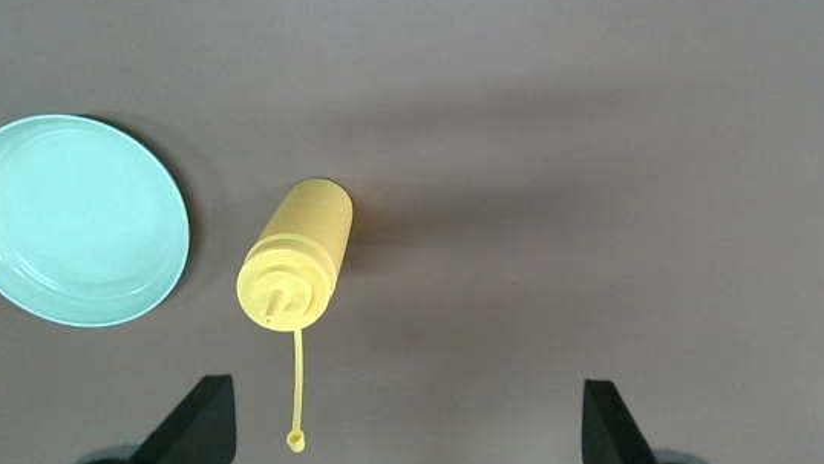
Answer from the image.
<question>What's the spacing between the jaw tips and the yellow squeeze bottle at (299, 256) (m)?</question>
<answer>That's about 0.241 m.</answer>
